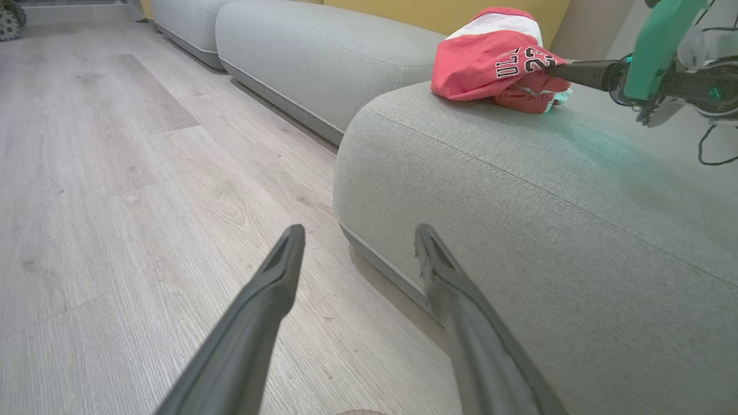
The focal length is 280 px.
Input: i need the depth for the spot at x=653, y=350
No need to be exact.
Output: 0.25 m.
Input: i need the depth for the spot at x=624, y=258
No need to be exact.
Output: 0.26 m.
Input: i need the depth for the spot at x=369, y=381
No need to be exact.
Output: 0.44 m.
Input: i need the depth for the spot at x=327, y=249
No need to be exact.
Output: 0.64 m.
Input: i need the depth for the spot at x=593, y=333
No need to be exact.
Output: 0.28 m.
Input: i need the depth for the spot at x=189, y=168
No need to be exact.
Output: 0.82 m.
